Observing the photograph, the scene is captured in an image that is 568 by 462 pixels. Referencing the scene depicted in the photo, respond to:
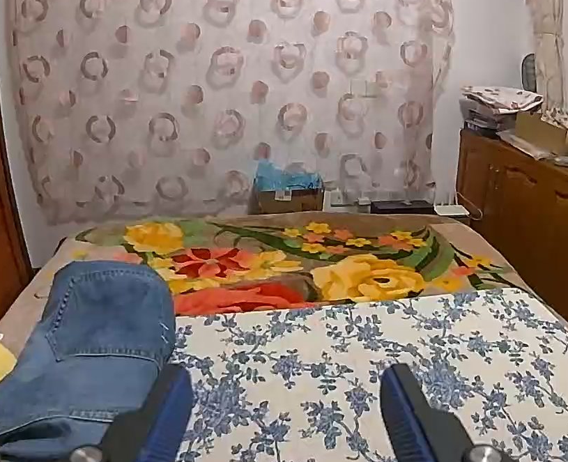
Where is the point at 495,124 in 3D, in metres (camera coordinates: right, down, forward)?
(1.067, -0.558, 1.941)

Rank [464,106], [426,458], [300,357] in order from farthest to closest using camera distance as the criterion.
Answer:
[464,106], [300,357], [426,458]

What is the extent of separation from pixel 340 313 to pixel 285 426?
19.2 centimetres

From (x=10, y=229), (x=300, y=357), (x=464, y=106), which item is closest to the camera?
(x=300, y=357)

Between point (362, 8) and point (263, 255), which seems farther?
point (362, 8)

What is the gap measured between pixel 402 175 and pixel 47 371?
2.140 meters

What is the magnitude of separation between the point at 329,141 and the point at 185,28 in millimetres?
930

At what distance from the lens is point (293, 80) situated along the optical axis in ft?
6.718

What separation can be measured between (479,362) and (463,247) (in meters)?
1.018

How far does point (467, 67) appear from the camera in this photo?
6.955 feet

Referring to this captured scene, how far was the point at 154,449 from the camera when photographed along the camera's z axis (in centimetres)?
8.2

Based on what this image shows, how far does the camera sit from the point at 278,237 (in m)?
1.419

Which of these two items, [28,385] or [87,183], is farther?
[87,183]

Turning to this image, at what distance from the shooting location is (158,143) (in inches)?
81.02

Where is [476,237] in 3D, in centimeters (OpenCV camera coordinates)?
(69.3, 1.4, 143.8)

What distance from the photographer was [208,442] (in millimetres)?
336

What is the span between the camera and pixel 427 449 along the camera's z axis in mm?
77

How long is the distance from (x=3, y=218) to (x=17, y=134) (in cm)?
108.7

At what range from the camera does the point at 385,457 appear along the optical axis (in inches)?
12.53

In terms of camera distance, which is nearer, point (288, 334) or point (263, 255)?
point (288, 334)

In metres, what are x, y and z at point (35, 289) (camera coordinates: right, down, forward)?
(-0.692, 0.151, 1.039)

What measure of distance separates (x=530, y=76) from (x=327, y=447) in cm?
243.7

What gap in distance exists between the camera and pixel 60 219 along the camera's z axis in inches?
83.34
